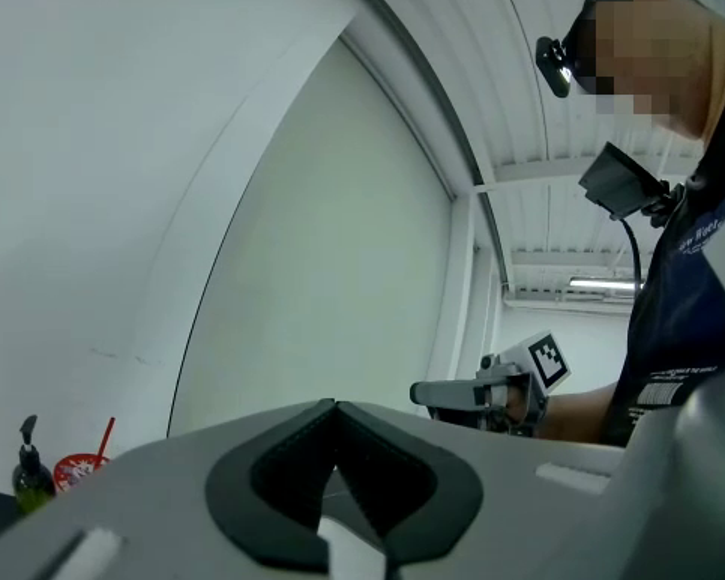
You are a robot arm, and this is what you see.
Q: Along the viewing direction, how far away is point [499, 301]?
A: 3.376 m
Q: Find the distance between point [377, 376] and the camera.
A: 1.024 m
Q: How far is point [317, 325] to point [225, 295]?
A: 0.317 m
Q: Straight-line distance, point [291, 344] to point [493, 248]?
A: 2.881 m
Q: the depth at point [415, 290]?
A: 1.309 m
Q: Tell me the distance from the viewpoint to point [317, 325].
A: 0.724 m
Q: Say the depth of point [291, 344].
A: 0.642 m
Q: farther from camera: point [493, 248] or point [225, 295]?
A: point [493, 248]
